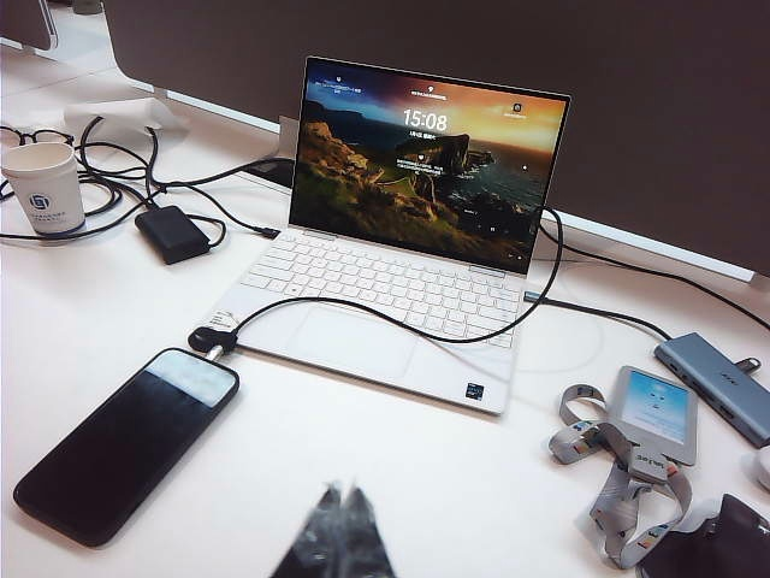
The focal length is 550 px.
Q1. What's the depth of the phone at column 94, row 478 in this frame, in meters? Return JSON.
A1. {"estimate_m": 0.388}

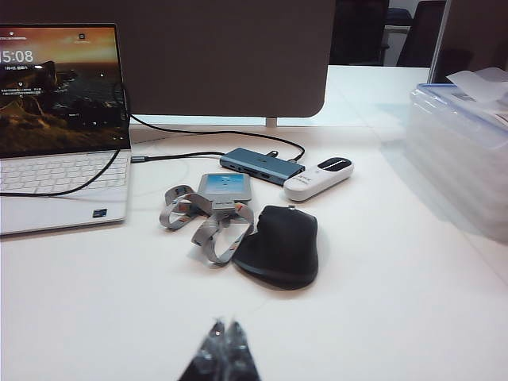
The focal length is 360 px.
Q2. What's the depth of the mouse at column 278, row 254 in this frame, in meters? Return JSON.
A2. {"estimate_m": 0.321}

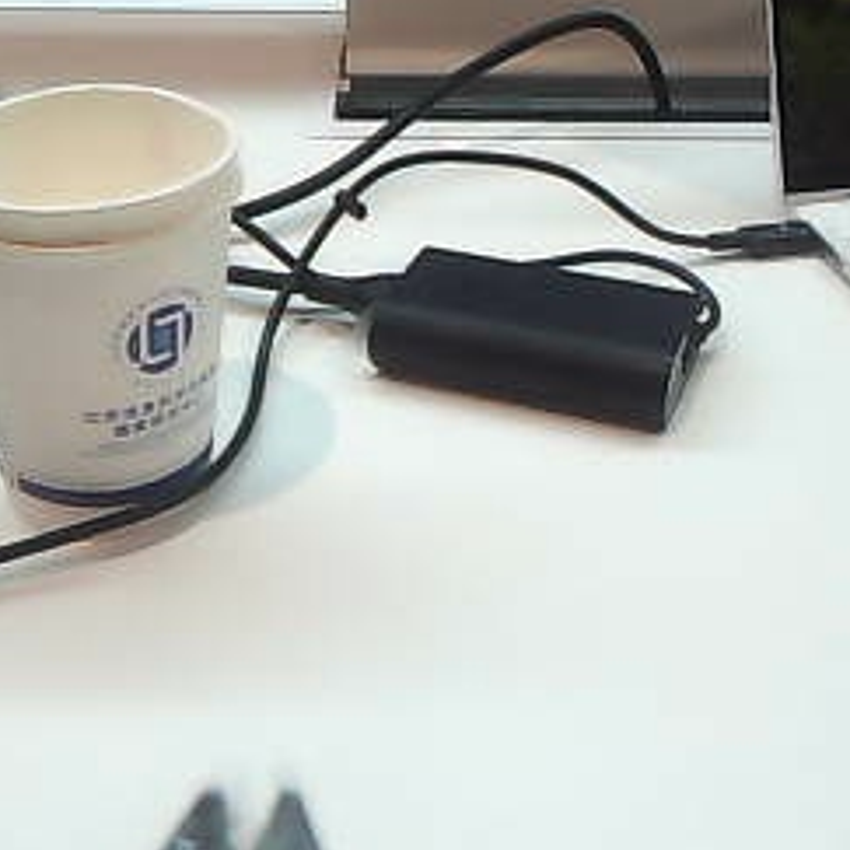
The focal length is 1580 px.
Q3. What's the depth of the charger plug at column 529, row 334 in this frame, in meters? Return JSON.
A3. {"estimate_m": 0.445}

